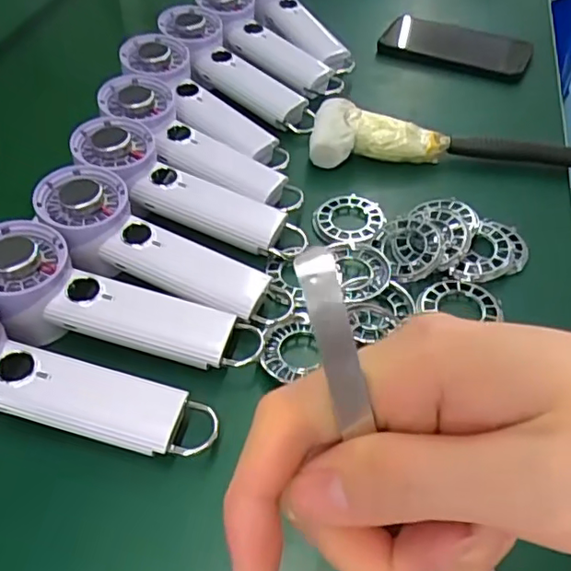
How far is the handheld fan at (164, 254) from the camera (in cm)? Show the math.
Endpoints: (41, 181), (249, 319)
Actual size ≈ 17.7 cm
Size in the image = sqrt((249 - 41)^2 + (319 - 181)^2) = 250 px
Focal length ≈ 590 px
Distance from the camera = focal length * actual size / size in the image = 590 * 17.7 / 250 = 41.8 cm
